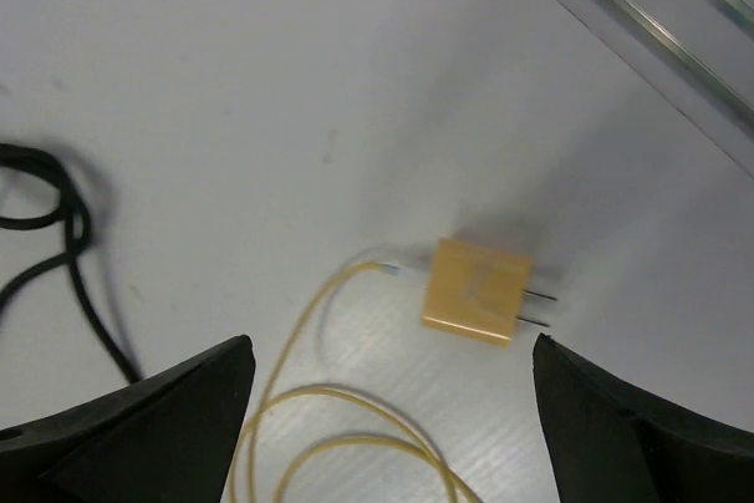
Can you tell me the distance from the gripper's fingers to the yellow plug?
A: 49 mm
B: 83 mm
C: 139 mm
B
